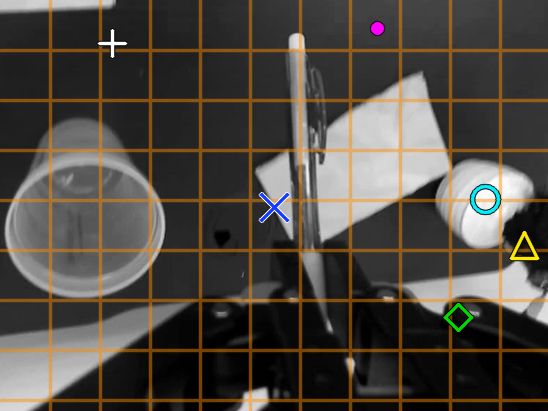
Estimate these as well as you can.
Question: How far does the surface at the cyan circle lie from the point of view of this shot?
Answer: Approx. 0.504 metres.

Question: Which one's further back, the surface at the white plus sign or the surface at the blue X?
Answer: The surface at the blue X.

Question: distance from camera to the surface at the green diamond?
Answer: Approx. 0.123 metres.

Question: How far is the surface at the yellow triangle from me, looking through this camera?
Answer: Approx. 0.507 metres.

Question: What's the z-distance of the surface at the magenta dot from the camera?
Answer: Approx. 0.430 metres.

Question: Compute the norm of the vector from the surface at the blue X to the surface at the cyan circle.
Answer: Approx. 0.200 metres.

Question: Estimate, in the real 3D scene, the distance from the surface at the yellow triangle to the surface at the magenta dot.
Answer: Approx. 0.248 metres.

